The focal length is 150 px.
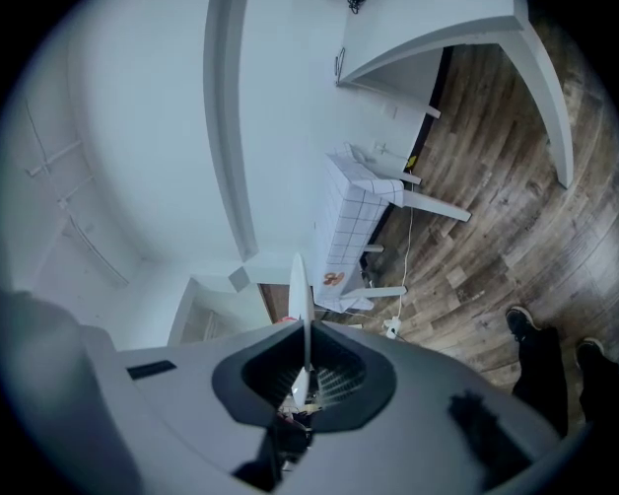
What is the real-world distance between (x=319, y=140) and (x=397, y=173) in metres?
0.591

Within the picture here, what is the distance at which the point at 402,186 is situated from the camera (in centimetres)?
42.9

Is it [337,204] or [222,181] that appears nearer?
[337,204]

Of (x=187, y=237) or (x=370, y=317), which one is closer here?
(x=187, y=237)

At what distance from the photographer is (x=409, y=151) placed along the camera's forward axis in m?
0.878

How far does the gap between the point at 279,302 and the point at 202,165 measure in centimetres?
254.0

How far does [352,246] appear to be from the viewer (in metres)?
0.628

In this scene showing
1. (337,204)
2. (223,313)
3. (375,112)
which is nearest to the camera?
(337,204)

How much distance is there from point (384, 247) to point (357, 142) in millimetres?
962

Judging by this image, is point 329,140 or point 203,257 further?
point 203,257

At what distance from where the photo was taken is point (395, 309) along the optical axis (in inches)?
44.70

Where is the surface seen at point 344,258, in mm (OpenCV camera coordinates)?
(162, 53, 679)

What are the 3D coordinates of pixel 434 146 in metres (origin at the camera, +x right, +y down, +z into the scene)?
(0.877, -0.709, 0.735)

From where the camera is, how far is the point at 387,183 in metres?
0.431

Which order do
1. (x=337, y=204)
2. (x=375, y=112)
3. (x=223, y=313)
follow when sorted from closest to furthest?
(x=337, y=204), (x=375, y=112), (x=223, y=313)

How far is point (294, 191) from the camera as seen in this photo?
3.745 feet

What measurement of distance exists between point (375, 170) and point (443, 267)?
0.785m

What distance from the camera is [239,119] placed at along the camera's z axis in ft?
2.384

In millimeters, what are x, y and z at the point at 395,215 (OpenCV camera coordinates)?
(773, -286, 1209)

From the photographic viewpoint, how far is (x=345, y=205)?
1.654 ft

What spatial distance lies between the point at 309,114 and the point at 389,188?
748mm

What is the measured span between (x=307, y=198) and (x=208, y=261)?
1.315m

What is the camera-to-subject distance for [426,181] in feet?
2.824
